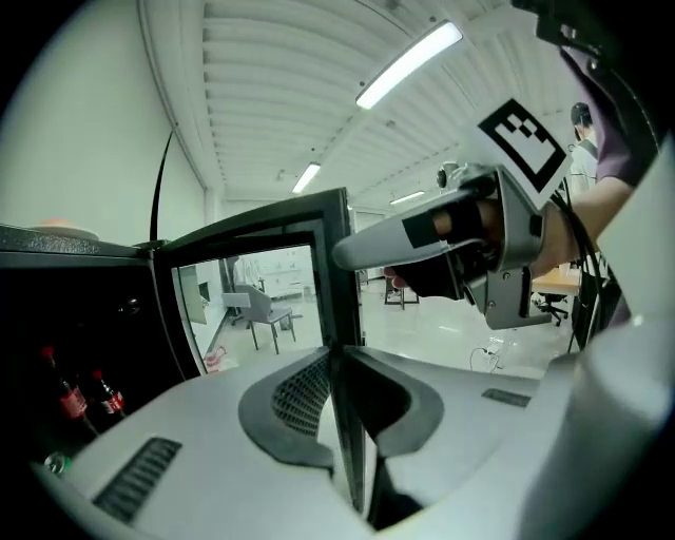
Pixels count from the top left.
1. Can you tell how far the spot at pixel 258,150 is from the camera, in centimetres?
215 cm
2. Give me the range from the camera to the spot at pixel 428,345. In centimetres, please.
156 cm
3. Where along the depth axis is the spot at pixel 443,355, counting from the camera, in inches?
53 in
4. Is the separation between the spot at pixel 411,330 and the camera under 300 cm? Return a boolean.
true
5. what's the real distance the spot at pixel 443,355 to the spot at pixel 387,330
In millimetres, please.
824 mm
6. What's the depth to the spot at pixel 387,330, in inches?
81 in
